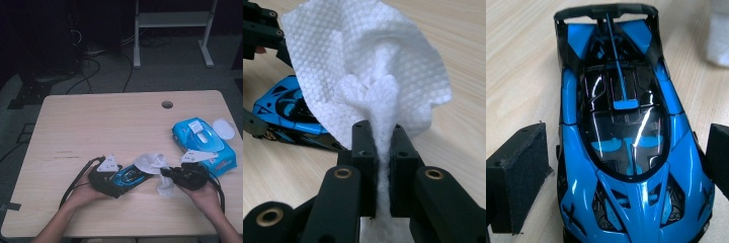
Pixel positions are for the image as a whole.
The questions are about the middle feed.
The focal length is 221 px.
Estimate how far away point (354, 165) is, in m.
0.076
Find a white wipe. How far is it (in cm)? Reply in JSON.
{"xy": [366, 66], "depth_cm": 11.4}
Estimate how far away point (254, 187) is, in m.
0.178
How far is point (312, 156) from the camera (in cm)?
18.7
